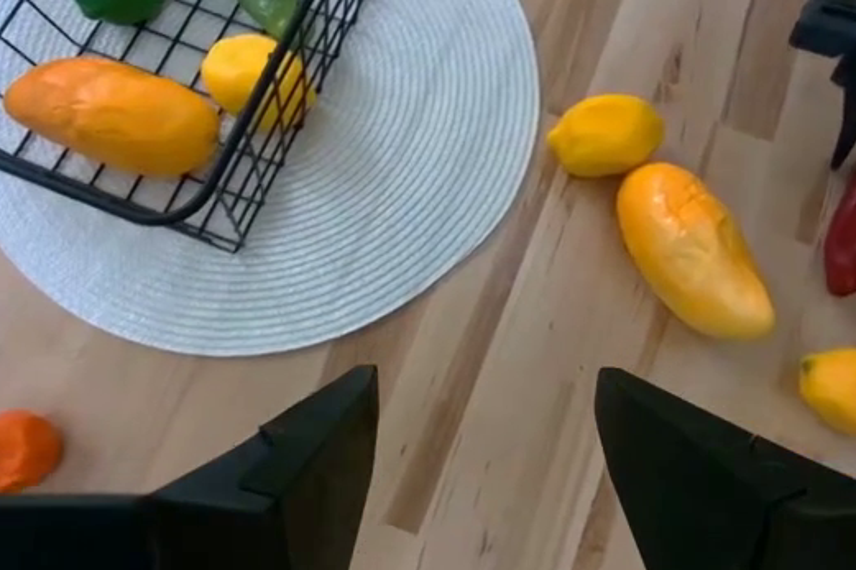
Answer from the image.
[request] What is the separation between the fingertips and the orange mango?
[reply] Distance from the claw tips to the orange mango is estimated at 283 millimetres.
